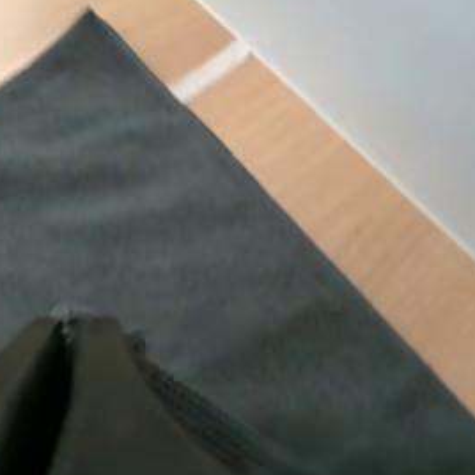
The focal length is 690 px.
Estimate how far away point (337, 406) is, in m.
0.262
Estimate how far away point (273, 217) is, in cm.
30.5
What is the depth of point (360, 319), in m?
0.278
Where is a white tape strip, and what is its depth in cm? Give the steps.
Pixel: (238, 52)
Opposite edges: (175, 97), (247, 45)
Size in pixels = sqrt((247 - 175)**2 + (97 - 45)**2) = 89 px
Real size ~ 4.7 cm
Depth = focal length * real size / size in pixels = 690 * 4.7 / 89 = 36.4 cm
